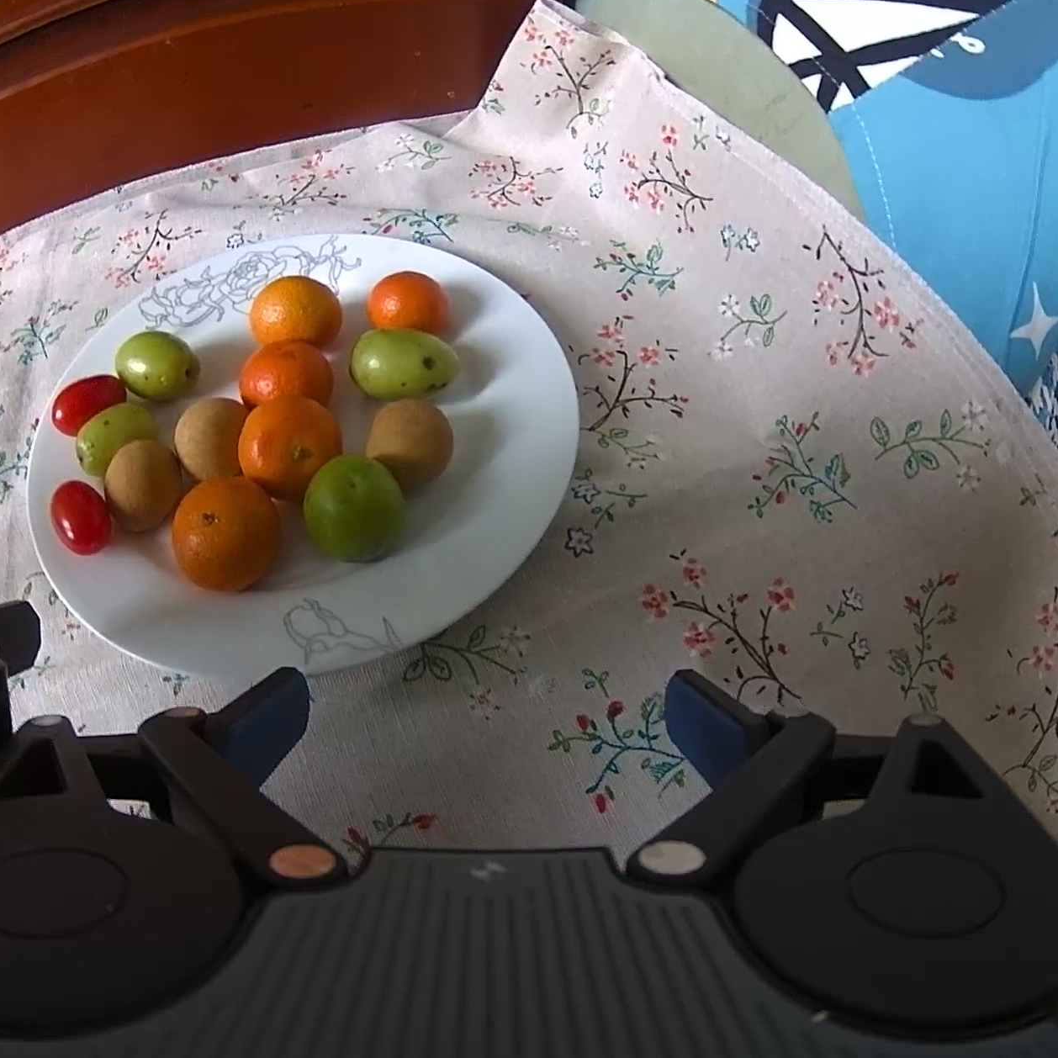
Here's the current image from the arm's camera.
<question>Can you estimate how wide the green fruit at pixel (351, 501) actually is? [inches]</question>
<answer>1in</answer>
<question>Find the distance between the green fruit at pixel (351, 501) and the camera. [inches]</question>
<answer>7in</answer>
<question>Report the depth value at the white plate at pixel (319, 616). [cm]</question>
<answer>17cm</answer>
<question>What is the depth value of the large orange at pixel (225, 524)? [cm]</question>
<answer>16cm</answer>
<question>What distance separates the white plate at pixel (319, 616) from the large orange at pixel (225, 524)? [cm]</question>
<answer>4cm</answer>
